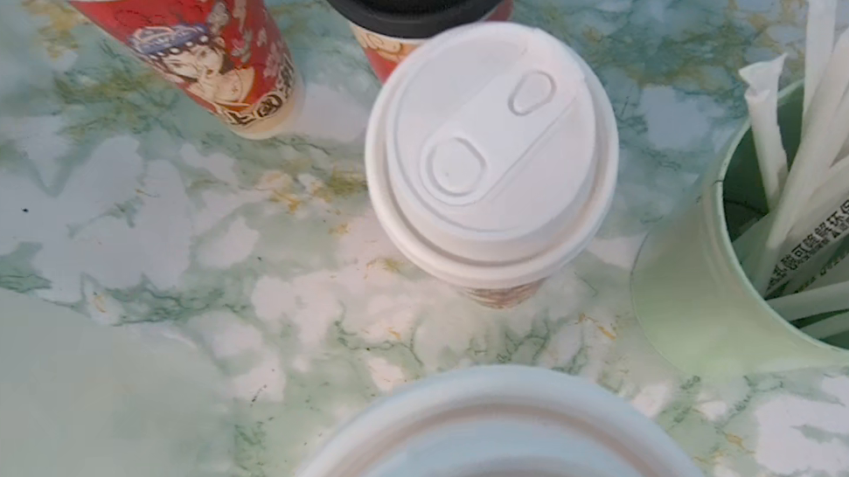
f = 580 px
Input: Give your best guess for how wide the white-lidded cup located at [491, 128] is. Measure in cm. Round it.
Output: 9
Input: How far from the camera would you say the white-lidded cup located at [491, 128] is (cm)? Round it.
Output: 20
